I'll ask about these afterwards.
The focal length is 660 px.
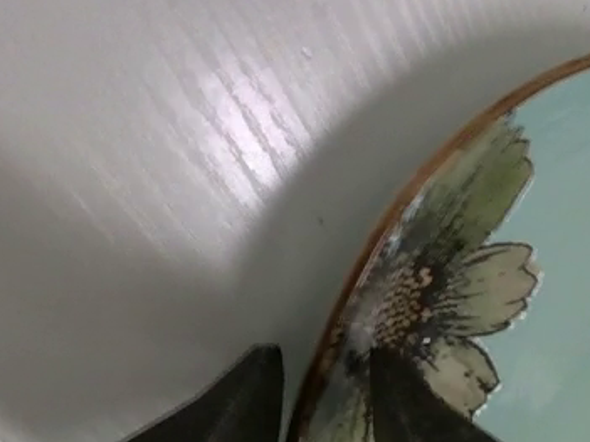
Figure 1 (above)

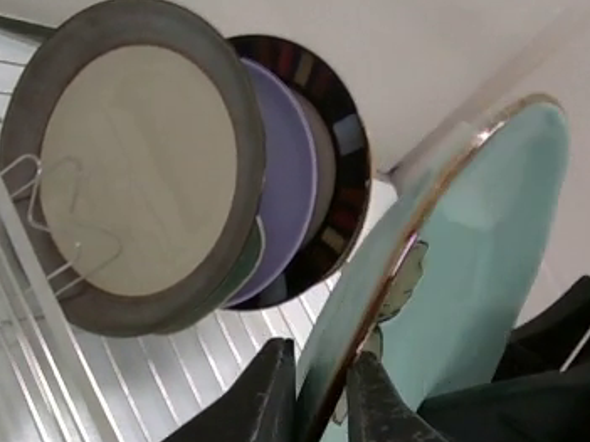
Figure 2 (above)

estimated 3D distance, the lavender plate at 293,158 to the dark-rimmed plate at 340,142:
43mm
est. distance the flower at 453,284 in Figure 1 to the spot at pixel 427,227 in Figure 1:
18mm
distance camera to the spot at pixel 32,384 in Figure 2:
446mm
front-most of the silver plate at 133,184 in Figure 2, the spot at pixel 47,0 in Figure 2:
the silver plate at 133,184 in Figure 2
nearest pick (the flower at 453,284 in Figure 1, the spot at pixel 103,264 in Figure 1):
the spot at pixel 103,264 in Figure 1
